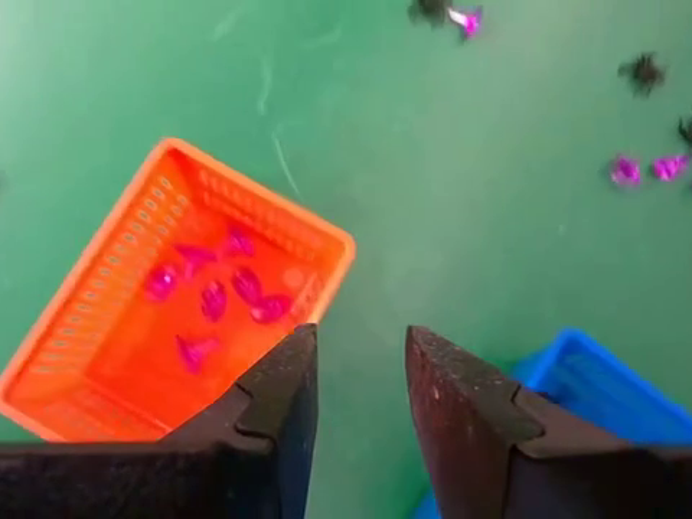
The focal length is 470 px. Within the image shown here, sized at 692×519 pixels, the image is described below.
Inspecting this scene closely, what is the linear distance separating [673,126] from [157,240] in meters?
0.346

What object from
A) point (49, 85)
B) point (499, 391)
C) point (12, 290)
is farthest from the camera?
point (49, 85)

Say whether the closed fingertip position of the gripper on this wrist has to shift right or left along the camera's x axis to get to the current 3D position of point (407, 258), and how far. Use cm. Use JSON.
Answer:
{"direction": "right", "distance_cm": 3.3}

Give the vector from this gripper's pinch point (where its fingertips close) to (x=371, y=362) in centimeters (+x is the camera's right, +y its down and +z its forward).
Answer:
(1.1, 4.1, 16.9)

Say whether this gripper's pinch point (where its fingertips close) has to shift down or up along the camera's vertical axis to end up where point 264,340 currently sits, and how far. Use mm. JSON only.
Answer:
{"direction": "down", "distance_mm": 28}

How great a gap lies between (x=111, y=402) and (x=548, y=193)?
29.5 centimetres

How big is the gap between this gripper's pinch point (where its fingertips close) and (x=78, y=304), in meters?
0.176

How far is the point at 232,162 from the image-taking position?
0.956ft

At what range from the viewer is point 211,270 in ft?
0.900

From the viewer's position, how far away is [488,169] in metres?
0.308

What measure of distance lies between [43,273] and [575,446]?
0.296 meters

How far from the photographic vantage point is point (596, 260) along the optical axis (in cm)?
30.5

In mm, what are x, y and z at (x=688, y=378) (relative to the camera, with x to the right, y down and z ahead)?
(212, 74, 298)

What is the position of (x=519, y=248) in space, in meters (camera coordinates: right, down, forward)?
(0.109, -0.007, 0.301)

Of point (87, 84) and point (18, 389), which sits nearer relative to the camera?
point (18, 389)

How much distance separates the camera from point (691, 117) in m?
0.330

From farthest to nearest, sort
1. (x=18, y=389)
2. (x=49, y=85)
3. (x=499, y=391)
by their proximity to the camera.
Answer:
(x=49, y=85) > (x=18, y=389) > (x=499, y=391)

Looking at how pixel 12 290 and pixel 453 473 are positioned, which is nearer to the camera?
pixel 453 473

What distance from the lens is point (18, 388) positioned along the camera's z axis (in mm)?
208

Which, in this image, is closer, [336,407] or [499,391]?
[499,391]

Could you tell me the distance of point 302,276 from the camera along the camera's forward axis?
0.279m

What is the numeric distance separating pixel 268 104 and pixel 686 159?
282mm

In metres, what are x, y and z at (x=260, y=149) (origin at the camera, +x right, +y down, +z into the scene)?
(-0.055, -0.070, 0.295)

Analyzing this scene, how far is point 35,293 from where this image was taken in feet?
0.870

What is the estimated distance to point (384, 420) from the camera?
27.4 centimetres

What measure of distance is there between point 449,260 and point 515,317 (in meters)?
0.054

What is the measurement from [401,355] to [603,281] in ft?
0.455
